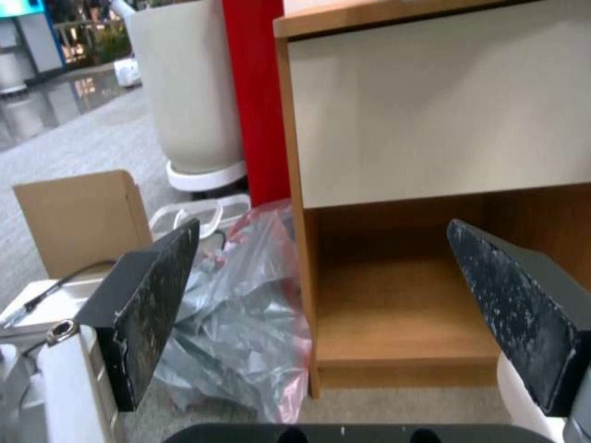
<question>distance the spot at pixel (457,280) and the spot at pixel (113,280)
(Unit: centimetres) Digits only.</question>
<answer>58.4</answer>
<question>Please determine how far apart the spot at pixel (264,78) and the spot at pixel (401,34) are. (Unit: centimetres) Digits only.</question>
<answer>53.0</answer>
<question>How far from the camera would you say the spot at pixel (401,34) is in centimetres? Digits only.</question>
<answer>29.1</answer>
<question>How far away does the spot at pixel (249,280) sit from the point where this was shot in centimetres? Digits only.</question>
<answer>45.4</answer>
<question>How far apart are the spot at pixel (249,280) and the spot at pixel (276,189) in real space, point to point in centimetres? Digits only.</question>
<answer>45.4</answer>
